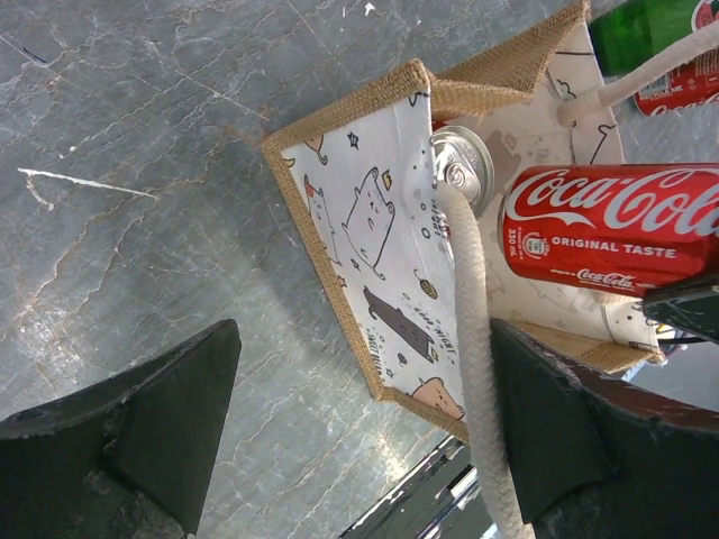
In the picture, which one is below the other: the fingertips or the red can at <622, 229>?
The fingertips appear below the red can at <622, 229> in the picture.
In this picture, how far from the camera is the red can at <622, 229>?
Close to 0.195 metres.
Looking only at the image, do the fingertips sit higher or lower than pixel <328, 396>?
The fingertips are higher in the image.
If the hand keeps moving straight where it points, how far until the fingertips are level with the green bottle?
Roughly 0.330 metres.
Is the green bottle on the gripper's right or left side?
I'd say right.
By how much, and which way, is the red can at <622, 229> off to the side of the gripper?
That's 0.118 metres to the right.
